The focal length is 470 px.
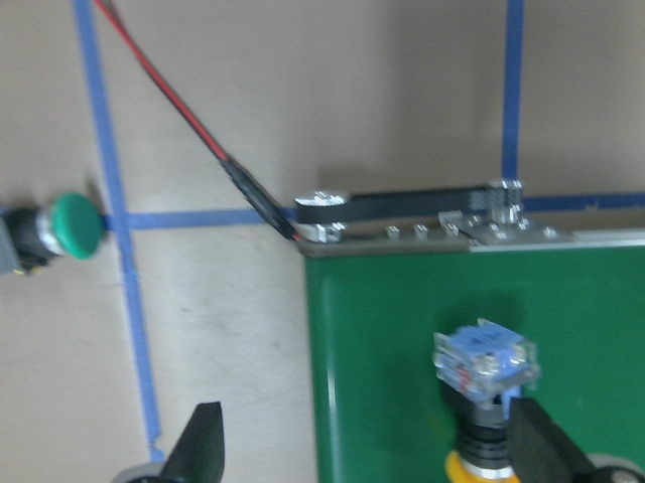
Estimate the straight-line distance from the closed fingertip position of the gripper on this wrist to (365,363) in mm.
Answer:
74

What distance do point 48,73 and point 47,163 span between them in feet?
0.17

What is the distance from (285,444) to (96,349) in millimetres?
142

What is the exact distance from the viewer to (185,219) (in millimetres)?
286

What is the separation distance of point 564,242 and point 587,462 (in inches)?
5.42

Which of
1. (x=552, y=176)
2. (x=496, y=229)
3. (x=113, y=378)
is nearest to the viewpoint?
(x=496, y=229)

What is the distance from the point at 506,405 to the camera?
0.22 meters

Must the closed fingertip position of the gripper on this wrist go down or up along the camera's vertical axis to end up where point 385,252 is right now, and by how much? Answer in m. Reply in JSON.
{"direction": "up", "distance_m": 0.053}

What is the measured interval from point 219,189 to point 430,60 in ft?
0.48

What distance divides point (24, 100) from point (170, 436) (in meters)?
0.23

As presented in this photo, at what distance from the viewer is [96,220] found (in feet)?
0.91

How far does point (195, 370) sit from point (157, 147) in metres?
0.15

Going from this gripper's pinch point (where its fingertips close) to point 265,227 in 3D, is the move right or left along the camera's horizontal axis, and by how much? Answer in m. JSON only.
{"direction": "left", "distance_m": 0.049}

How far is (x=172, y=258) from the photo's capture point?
292 mm

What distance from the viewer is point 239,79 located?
268 mm

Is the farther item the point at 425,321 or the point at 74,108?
the point at 74,108

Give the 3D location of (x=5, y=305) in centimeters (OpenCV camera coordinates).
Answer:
(-20.3, 3.9, 29.6)

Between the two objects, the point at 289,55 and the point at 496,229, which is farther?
the point at 289,55

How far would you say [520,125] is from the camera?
28.0 cm

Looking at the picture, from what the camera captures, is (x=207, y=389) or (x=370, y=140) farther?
(x=207, y=389)

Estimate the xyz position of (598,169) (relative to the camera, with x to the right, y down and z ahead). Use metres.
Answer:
(0.168, -0.046, 0.288)

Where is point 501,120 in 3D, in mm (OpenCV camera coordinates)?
(105, -74, 279)

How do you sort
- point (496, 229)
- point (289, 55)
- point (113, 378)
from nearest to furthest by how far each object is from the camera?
point (496, 229) < point (289, 55) < point (113, 378)

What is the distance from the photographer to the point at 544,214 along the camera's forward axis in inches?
11.53

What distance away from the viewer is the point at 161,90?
0.27 meters

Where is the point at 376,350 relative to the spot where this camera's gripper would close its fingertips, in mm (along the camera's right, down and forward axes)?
(13, -4, 73)

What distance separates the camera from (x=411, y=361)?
0.772ft
